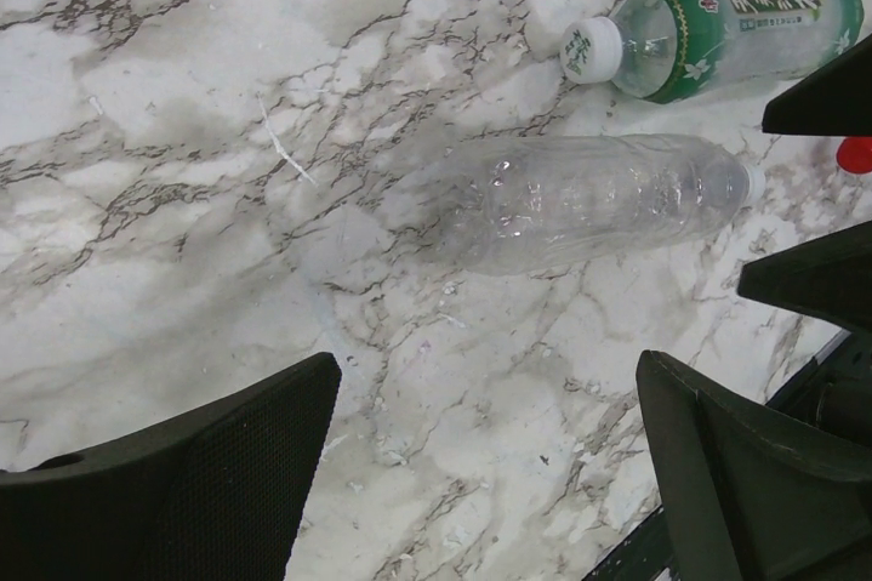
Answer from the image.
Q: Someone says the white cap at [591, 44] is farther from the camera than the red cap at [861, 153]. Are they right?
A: no
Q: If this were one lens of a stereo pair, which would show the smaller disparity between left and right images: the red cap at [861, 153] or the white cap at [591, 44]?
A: the red cap
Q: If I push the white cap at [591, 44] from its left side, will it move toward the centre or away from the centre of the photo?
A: away from the centre
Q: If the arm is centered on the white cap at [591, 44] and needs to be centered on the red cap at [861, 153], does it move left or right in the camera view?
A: right
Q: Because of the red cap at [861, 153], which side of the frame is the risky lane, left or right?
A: right
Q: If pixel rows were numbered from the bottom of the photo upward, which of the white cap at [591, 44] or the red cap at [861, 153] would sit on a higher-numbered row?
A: the white cap
